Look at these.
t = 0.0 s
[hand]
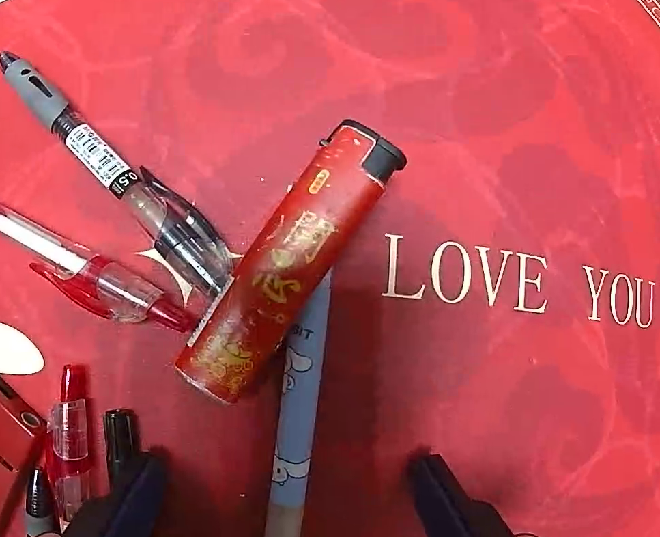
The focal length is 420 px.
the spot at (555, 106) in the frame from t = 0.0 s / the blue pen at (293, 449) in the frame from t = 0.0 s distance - 5.1 in
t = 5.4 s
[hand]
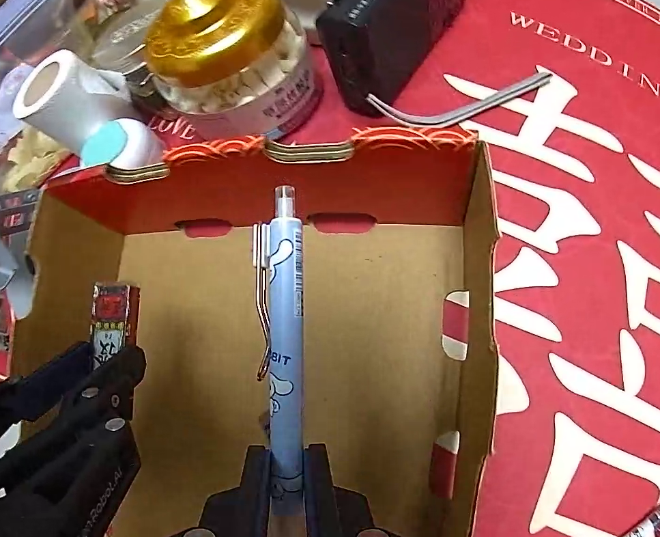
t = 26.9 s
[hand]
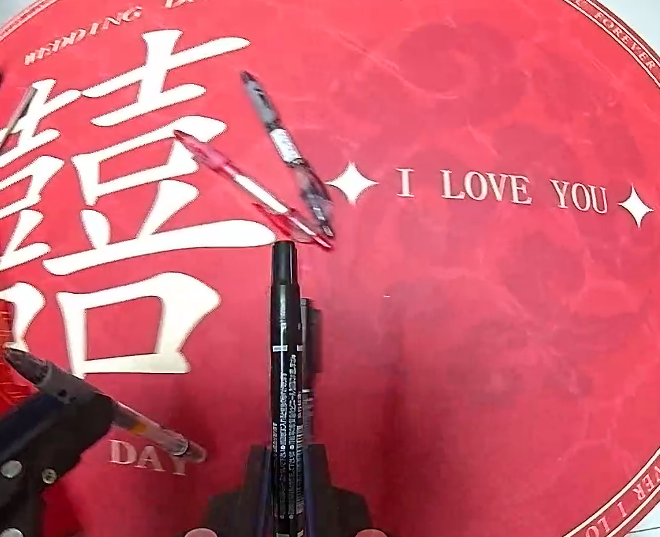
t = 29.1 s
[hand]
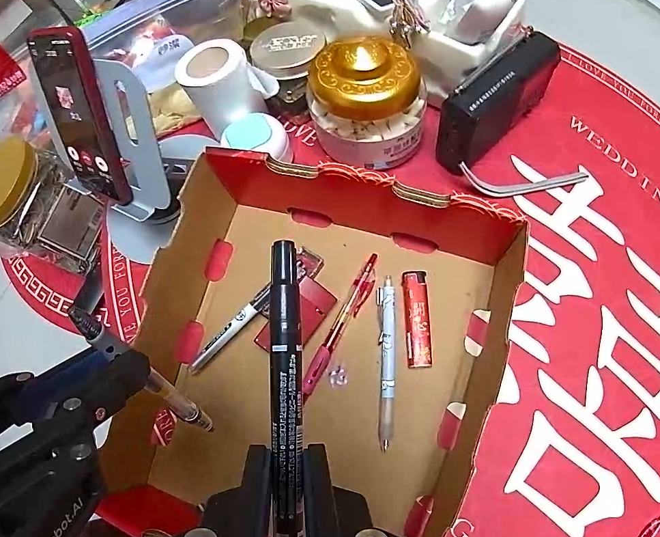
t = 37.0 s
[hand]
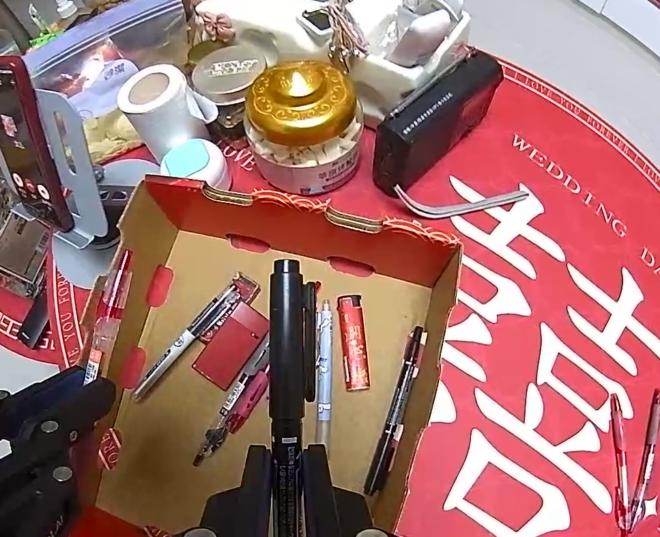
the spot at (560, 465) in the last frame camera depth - 11.7 in
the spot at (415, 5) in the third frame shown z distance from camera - 10.8 in
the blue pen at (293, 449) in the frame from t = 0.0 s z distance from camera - 3.5 in
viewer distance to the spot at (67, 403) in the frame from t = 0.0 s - 3.5 in
